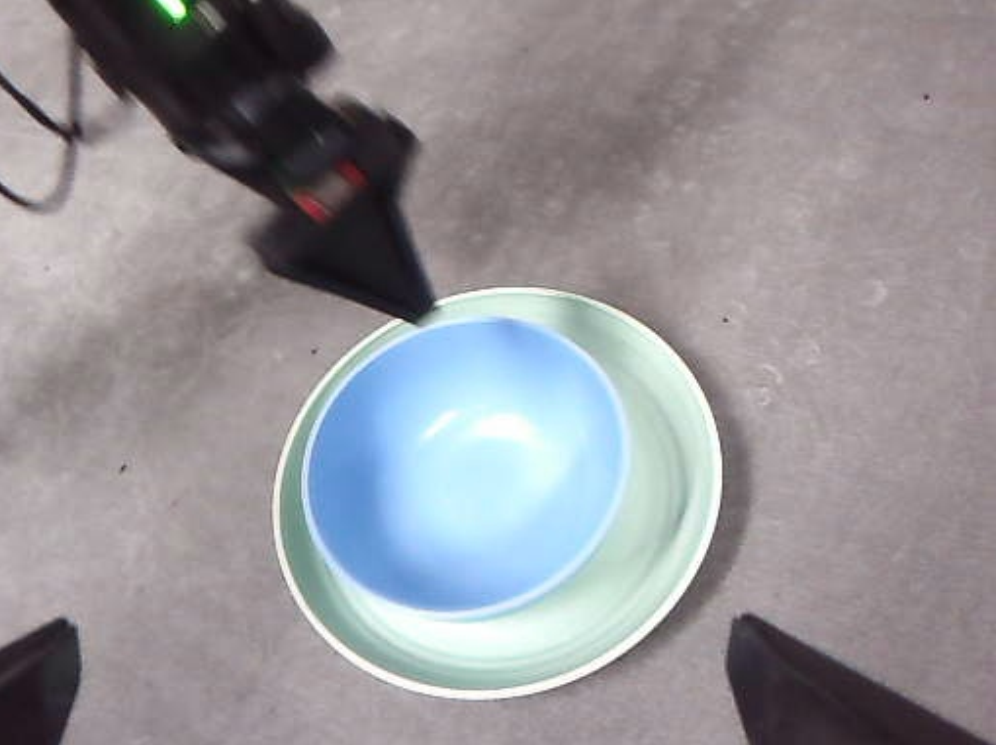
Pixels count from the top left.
Query: For the green plate near (541,646), what's the left/right correction for the gripper, in centimeters?
Result: right 5.6
Query: left or right of the gripper, the blue bowl near (462,480)?
Result: right
Query: Given the gripper's current pointing direction, how far ahead of the fingertips is the green plate near (541,646), in centimeters? Leave out the unit.
Result: 20.2
Query: In the tool frame, where vertically is the green plate near (541,646) compared with the gripper's line of pointing, in centimeters?
Result: down 14.1
Query: How far forward, along the gripper's axis, is the blue bowl near (462,480) from the tips of the jaws, in centimeters? Leave out the unit.
Result: 27.6
